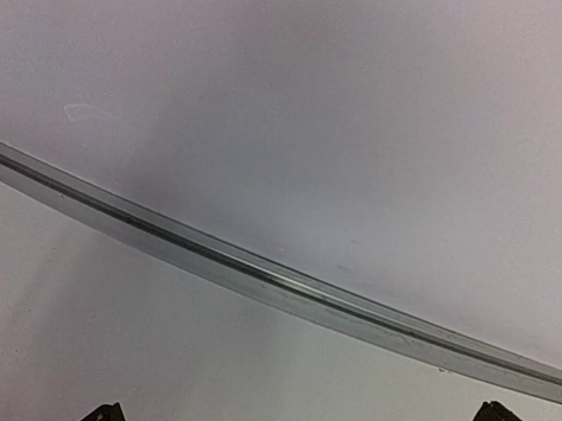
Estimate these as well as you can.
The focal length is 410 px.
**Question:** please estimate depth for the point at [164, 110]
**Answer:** 23.7 centimetres

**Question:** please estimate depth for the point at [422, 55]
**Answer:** 17.2 centimetres

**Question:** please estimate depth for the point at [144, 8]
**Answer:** 18.7 centimetres

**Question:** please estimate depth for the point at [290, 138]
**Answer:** 23.0 centimetres

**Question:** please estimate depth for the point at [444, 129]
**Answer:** 19.7 centimetres

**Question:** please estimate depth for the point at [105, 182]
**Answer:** 30.4 centimetres

